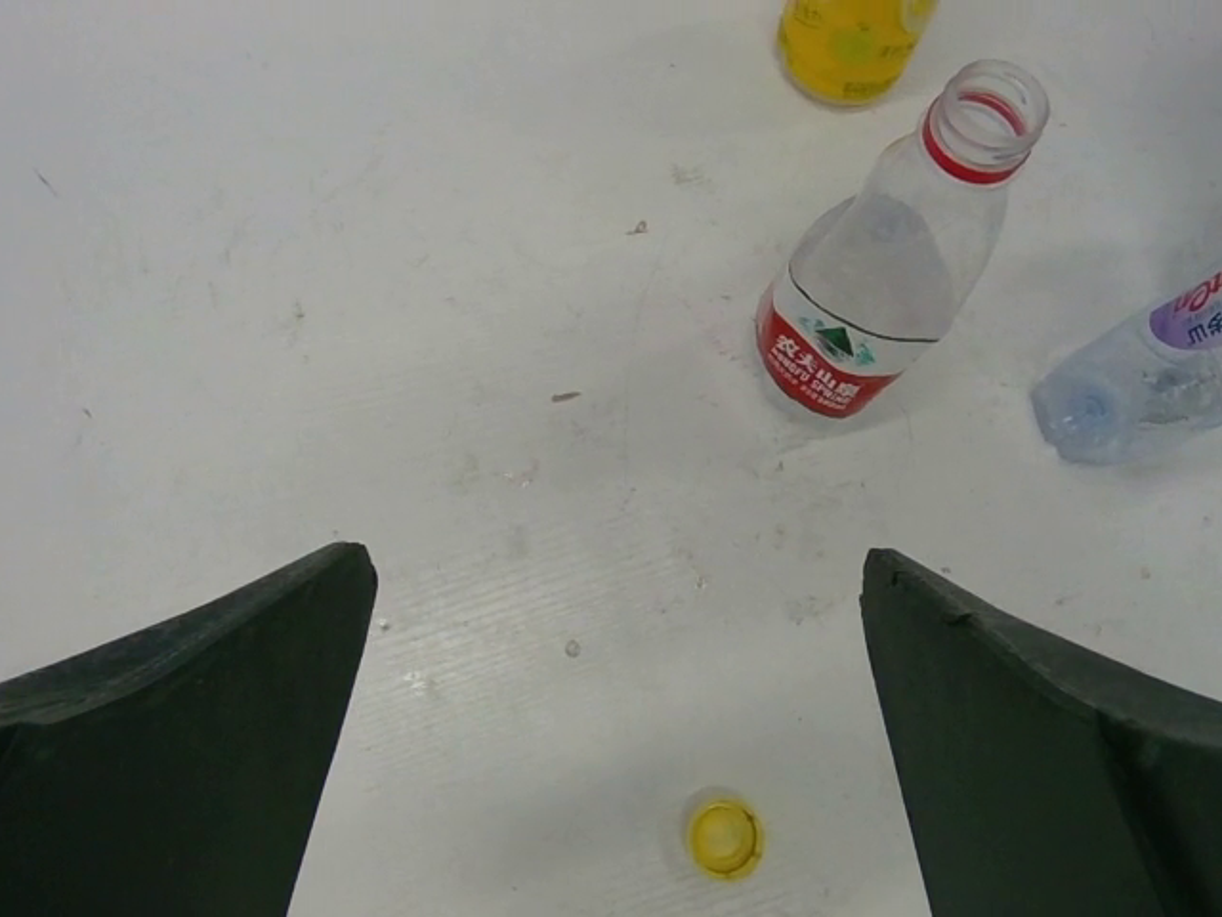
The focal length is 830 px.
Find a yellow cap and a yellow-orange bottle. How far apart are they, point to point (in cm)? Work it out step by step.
Yellow cap: at (722, 826), depth ≈ 32.2 cm
Yellow-orange bottle: at (869, 56), depth ≈ 39.1 cm
Offset across the image ≈ 34.5 cm
Depth offset = 39.1 - 32.2 = 6.9 cm
Distance = √(offset across the image² + depth offset²) = √(34.5² + 6.9²) = 35.2 cm
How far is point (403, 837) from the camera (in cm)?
31.6
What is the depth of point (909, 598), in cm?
12.2
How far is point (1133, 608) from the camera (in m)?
0.367
